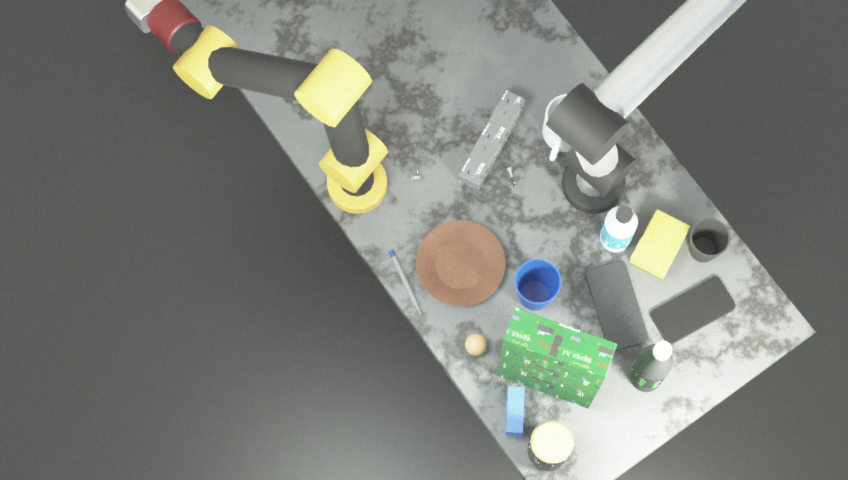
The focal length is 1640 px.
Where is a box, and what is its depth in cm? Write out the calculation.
Position in the image: (554, 358)
Edge pixels: (504, 341), (604, 376)
Size in pixels = √((604 - 504)² + (376 - 341)²) = 106 px
Physical size ≈ 17.1 cm
Distance from the camera = focal length · physical size / size in pixels = 1640 · 17.1 / 106 = 264.6 cm
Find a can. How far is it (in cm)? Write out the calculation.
Position in the image: (550, 445)
Edge pixels: (539, 467), (561, 423)
Size in pixels = √((561 - 539)² + (467 - 423)²) = 49 px
Physical size ≈ 8.6 cm
Distance from the camera = focal length · physical size / size in pixels = 1640 · 8.6 / 49 = 287.8 cm
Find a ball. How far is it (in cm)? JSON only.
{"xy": [476, 344], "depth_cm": 293.7}
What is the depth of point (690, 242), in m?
2.957
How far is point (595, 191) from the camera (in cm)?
298.6
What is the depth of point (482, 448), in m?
3.815
